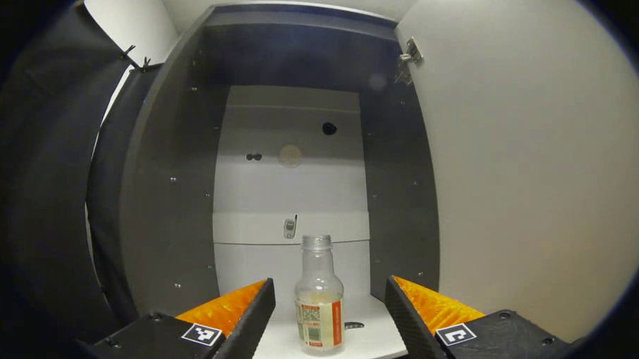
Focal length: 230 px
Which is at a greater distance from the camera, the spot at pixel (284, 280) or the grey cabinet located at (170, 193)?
spot at pixel (284, 280)

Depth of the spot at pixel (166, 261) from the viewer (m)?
0.211

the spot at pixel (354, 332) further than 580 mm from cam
no

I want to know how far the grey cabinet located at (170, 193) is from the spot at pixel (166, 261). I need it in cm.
9.7

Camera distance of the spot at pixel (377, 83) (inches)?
15.9

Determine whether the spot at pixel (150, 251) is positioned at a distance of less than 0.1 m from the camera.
no

